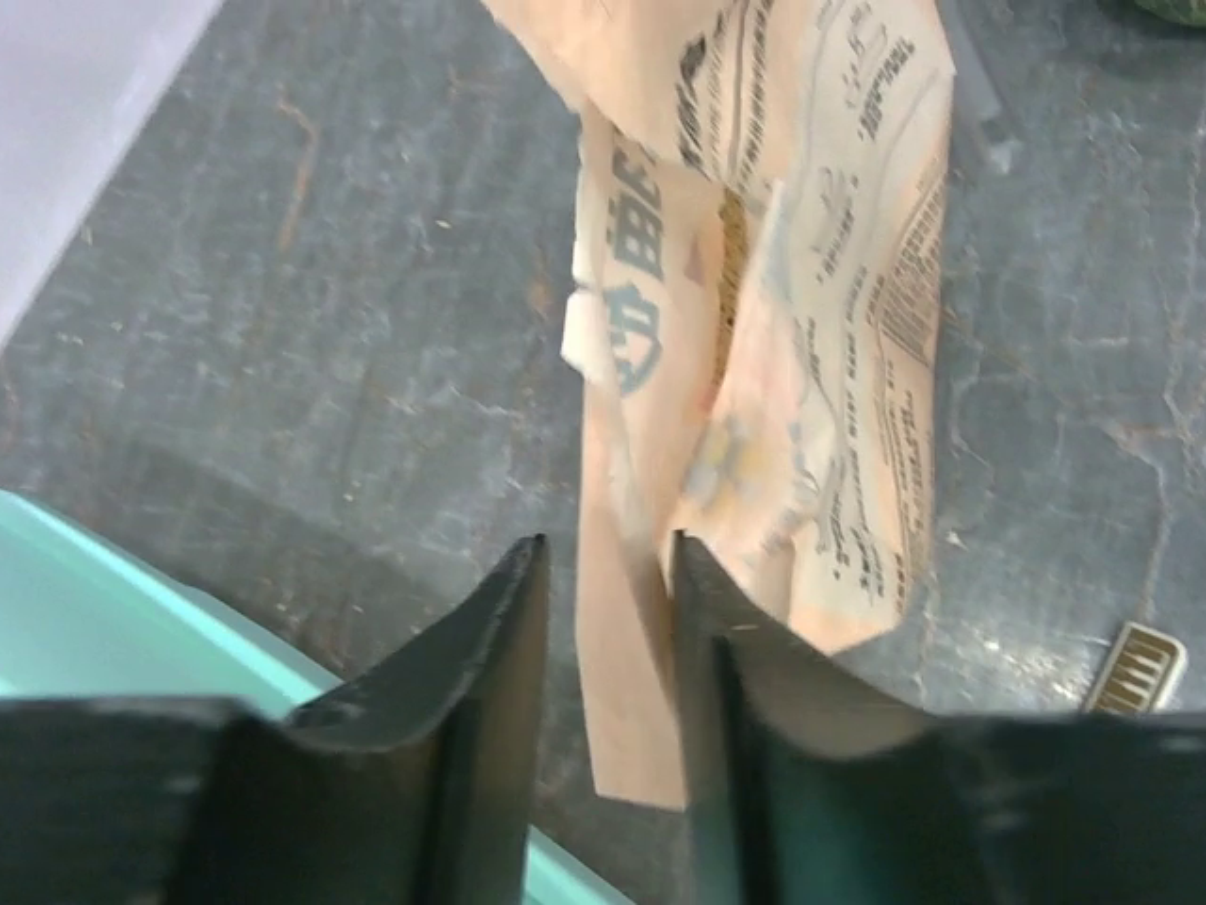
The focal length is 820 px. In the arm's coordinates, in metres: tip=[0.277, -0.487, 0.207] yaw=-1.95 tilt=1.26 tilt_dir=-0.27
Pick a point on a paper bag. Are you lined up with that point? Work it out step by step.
Paper bag: at (764, 104)
Where the gripper would land, going straight down: (627, 568)
Gap right in the picture ≈ 0.033 m
Gap up in the picture ≈ 0.112 m
Picture right, in the arm's axes = (cos(yaw), sin(yaw)) = (cos(-1.95), sin(-1.95)) = (-0.370, -0.929)
Picture up, in the arm's axes = (-sin(yaw), cos(yaw)) = (0.929, -0.370)
Move = gap right * picture right + gap up * picture up = 0.033 * (-0.370, -0.929) + 0.112 * (0.929, -0.370) = (0.092, -0.072) m
New position = tip + move = (0.277, -0.487) + (0.092, -0.072) = (0.369, -0.559) m
Distance to move = sqrt(0.092^2 + (-0.072)^2) = 0.117 m
Lined up (within 0.02 m)? 0.117 >= 0.02, so no
